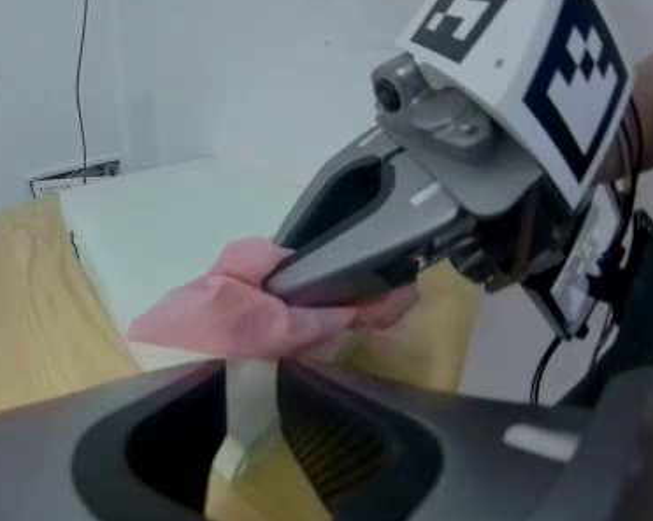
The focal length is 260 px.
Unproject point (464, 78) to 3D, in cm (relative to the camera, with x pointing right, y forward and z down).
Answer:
(4.8, 7.4, -5.5)

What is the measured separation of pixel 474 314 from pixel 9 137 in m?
0.989

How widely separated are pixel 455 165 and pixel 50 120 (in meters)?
0.860

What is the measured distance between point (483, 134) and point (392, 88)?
46 mm

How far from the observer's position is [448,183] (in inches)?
3.90

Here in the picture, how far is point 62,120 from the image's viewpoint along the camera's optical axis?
40.7cm

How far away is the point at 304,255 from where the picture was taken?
132mm

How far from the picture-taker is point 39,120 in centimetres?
35.3

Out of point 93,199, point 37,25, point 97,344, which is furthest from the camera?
point 37,25

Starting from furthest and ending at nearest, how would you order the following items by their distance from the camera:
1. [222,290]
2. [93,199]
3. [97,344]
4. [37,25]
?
[37,25] > [93,199] > [97,344] > [222,290]

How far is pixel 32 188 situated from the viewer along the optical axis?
0.412 meters

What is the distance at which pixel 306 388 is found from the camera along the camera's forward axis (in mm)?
100

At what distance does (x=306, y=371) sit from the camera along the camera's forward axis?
0.350 ft

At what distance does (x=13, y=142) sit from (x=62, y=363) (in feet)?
2.340

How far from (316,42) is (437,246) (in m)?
0.400

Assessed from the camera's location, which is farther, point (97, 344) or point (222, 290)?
point (97, 344)

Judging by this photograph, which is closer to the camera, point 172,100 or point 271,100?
point 271,100

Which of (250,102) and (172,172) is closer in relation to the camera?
(172,172)

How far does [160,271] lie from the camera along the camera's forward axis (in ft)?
0.511

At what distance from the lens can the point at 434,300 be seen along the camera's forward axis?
28.8 centimetres

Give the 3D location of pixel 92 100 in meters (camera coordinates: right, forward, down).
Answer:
(-0.613, 0.450, -0.439)

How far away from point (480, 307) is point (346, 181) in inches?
9.53

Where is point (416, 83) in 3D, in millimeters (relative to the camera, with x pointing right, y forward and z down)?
(43, 103, -74)
